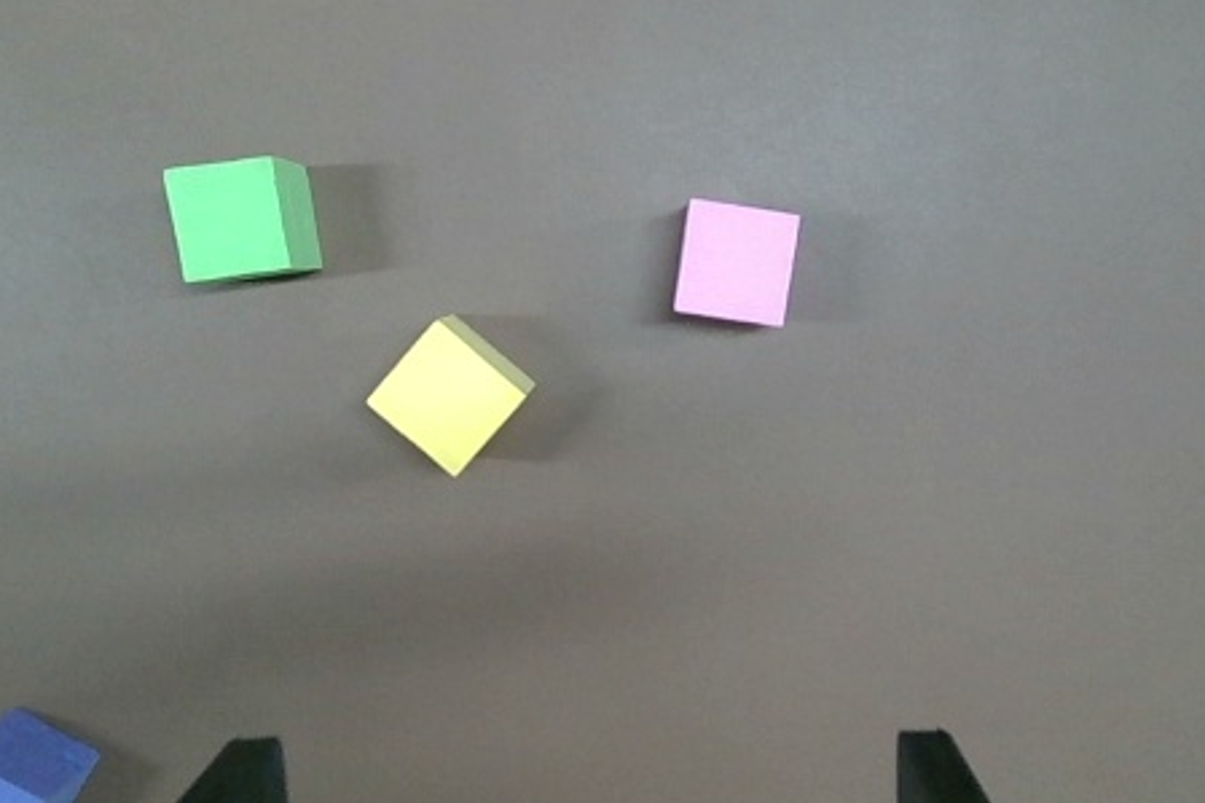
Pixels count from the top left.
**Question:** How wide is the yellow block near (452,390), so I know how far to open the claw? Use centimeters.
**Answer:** 6.3 cm.

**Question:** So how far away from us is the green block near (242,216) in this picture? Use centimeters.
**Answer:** 54.6 cm.

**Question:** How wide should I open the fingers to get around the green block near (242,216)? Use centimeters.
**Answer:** 7.3 cm.

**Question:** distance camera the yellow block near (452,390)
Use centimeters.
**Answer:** 55.5 cm.

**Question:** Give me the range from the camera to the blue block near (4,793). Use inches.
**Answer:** 22.5 in.

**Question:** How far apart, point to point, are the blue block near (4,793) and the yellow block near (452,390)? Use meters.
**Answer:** 0.340 m.

